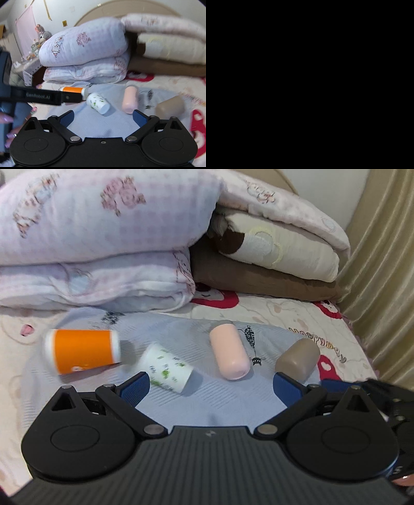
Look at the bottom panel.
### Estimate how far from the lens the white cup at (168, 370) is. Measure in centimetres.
29.0 centimetres

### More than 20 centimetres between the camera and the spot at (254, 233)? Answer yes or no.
yes

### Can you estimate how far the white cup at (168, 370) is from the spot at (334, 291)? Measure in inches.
29.1 inches

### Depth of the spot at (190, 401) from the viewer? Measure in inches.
12.5 inches

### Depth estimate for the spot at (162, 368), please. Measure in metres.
0.289 metres

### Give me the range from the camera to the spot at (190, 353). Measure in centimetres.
38.8 centimetres

